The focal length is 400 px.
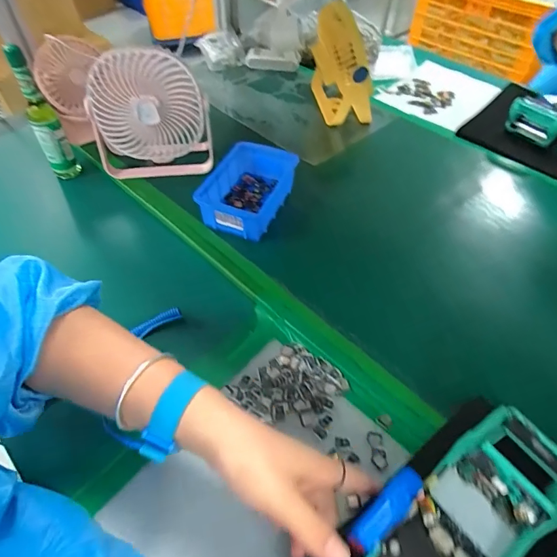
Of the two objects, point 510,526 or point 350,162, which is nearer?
point 510,526

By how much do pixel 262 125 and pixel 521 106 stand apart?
17.03 inches

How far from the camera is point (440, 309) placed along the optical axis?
2.709ft

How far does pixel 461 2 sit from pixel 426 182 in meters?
1.607

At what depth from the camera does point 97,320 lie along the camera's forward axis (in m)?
0.318

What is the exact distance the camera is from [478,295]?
0.802 m

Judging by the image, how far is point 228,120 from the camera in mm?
712

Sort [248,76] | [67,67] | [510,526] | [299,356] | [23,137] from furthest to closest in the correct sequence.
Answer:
1. [248,76]
2. [23,137]
3. [67,67]
4. [299,356]
5. [510,526]

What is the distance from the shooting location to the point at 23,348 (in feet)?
0.908

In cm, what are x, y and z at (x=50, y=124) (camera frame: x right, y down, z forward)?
(-31.5, -21.2, 54.7)

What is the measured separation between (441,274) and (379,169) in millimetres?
262

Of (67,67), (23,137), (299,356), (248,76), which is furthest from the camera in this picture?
(248,76)

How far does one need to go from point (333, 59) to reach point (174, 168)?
12.35 inches

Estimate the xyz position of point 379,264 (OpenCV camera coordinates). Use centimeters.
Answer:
(20.1, -2.8, 79.1)

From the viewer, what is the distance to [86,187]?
24.29 inches

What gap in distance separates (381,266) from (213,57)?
1.799 feet

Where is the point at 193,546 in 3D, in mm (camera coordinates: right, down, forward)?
(-73, 232, 343)

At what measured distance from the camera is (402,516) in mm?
295

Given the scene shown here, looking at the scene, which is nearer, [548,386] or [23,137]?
[23,137]

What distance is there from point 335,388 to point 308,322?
84 mm

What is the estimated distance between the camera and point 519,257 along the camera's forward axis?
74.6 cm

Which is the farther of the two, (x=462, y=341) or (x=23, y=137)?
(x=462, y=341)

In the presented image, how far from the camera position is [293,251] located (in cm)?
75.4
